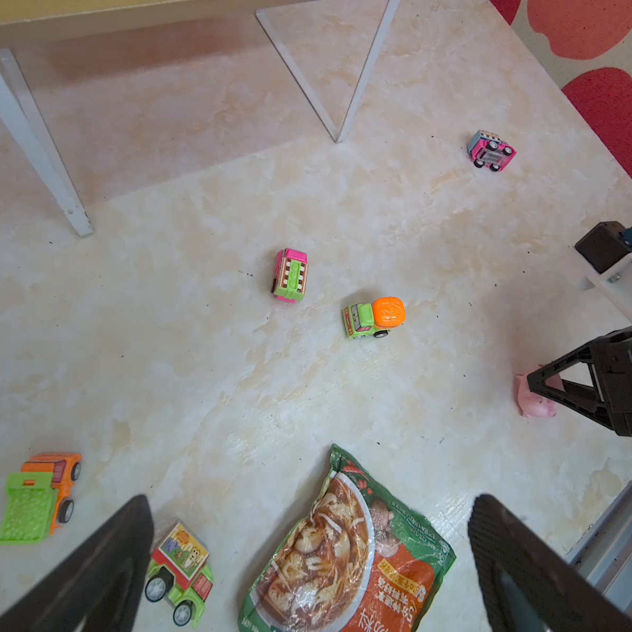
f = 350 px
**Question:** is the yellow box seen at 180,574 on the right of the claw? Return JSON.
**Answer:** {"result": false}

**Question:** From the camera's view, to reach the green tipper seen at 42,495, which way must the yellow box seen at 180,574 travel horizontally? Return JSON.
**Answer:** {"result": "left"}

